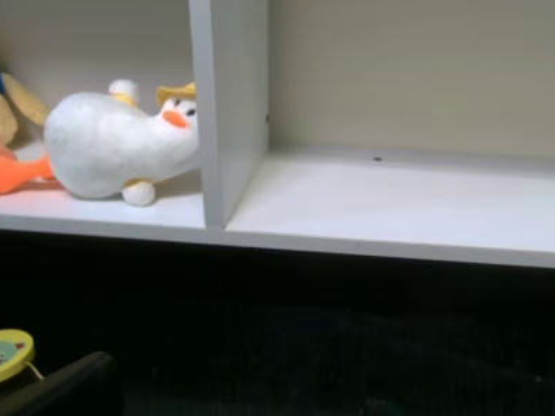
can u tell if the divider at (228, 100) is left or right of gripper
Left.
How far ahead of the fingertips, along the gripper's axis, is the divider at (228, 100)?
Approximately 228 millimeters.
